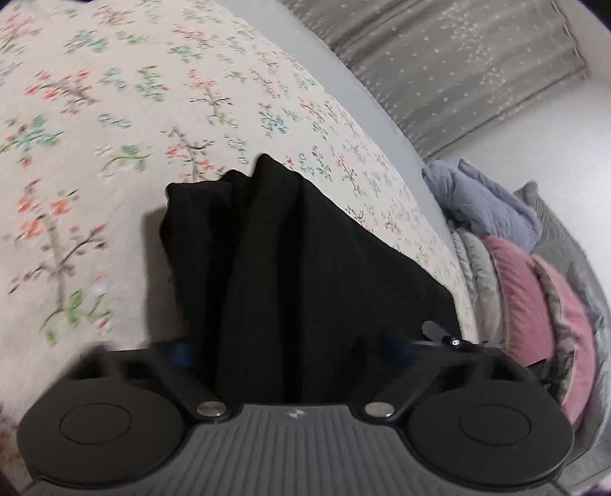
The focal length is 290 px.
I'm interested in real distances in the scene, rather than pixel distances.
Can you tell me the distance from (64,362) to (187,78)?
234 mm

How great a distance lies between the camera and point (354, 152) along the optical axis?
0.423 metres

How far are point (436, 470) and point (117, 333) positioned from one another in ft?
0.380

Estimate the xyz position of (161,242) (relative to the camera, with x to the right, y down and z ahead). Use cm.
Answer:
(-6.8, -1.0, 13.1)

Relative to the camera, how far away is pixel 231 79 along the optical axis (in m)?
0.247

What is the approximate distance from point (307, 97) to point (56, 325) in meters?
0.430

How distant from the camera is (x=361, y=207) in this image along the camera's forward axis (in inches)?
13.19

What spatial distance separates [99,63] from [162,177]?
119 millimetres

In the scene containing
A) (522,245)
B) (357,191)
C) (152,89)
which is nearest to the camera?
(152,89)

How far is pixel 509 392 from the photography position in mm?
56

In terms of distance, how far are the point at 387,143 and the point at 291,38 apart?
41.0 centimetres

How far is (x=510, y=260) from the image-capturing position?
27.79 inches

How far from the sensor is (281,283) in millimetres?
141

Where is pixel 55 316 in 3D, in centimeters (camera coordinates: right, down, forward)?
(-9.2, 2.0, 7.8)

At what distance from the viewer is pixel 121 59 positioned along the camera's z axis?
0.148m

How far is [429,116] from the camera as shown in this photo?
190.4 cm

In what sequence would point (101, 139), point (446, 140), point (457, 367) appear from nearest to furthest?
point (457, 367), point (101, 139), point (446, 140)

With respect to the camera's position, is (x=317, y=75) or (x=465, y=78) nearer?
(x=317, y=75)

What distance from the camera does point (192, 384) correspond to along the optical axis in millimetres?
70

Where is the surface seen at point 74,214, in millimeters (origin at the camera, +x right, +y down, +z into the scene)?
(-102, -22, 100)

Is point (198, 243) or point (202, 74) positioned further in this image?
point (202, 74)

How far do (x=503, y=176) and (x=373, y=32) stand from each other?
1.395 meters
